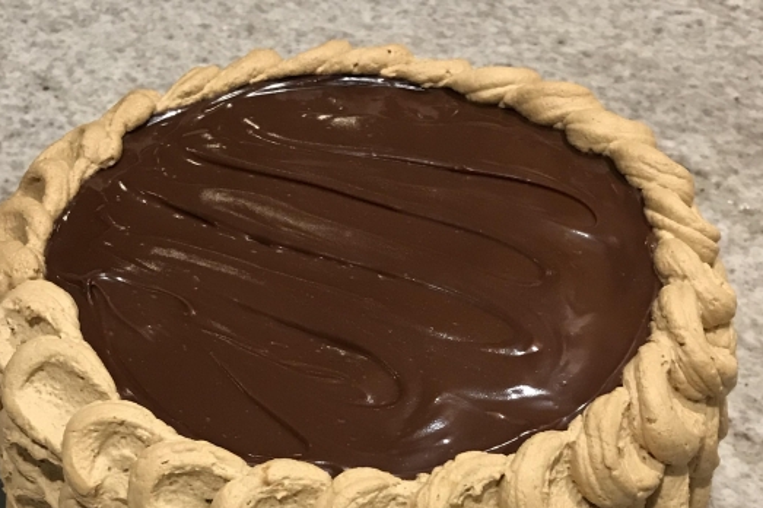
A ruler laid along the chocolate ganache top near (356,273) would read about 18 centimetres.
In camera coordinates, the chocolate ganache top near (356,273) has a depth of 49 centimetres.
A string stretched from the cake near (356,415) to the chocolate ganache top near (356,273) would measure 5 centimetres.
